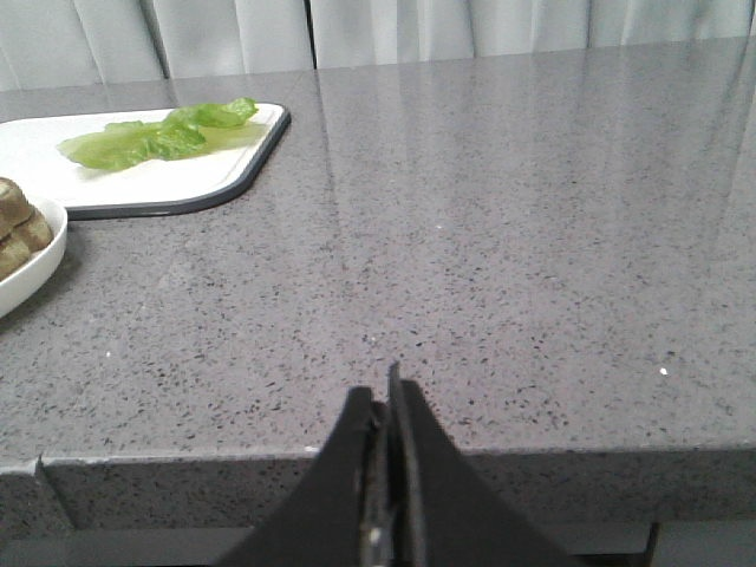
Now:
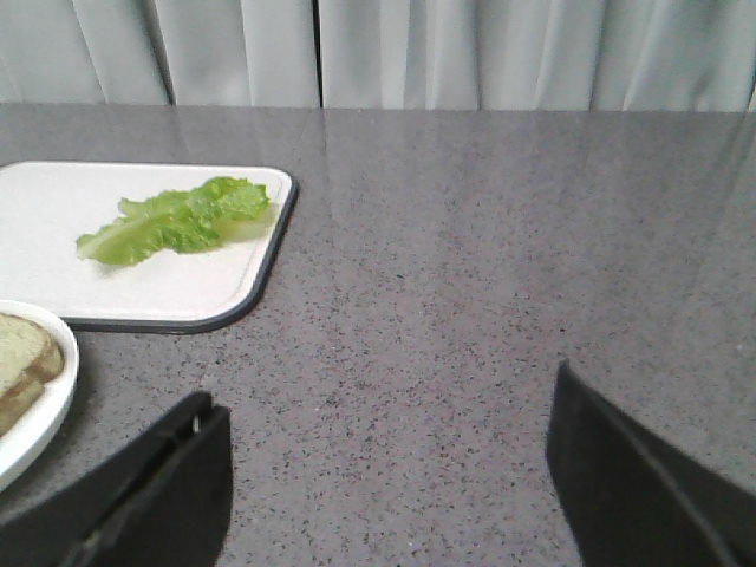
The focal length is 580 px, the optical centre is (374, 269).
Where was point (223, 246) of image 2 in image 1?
[212, 153]
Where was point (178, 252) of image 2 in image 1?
[166, 160]
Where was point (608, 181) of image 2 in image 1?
[611, 87]
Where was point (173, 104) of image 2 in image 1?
[168, 78]
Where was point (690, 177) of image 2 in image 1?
[696, 78]
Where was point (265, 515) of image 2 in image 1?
[251, 329]
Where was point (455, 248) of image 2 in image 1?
[454, 140]
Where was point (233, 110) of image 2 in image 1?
[227, 78]
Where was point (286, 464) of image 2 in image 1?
[276, 293]
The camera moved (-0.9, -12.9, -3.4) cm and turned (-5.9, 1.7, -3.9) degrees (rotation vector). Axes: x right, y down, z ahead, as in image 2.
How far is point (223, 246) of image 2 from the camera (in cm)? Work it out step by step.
In image 1: (212, 153)
Lens distortion: small
Without the rotation = (212, 153) rotated by (5.9, -1.7, 3.9) degrees = (199, 76)
Disparity in y = 76 - 246 = -170 px
Pixels from centre = 76 - 269 = -193 px
Depth = (focal length * move down - pixels from centre * move ahead) / disparity = (580 * (-12.9) - (-193) * (-3.4)) / (-170) = (-7482 - 656.2) / (-170) = -8138.2 / (-170) = 47.9 cm
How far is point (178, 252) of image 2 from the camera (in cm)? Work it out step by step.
In image 1: (166, 160)
Lens distortion: small
Without the rotation = (166, 160) rotated by (5.9, -1.7, 3.9) degrees = (151, 80)
Disparity in y = 80 - 252 = -172 px
Pixels from centre = 80 - 269 = -189 px
Depth = (focal length * move down - pixels from centre * move ahead) / disparity = (580 * (-12.9) - (-189) * (-3.4)) / (-172) = (-7482 - 642.6) / (-172) = -8124.6 / (-172) = 47.2 cm
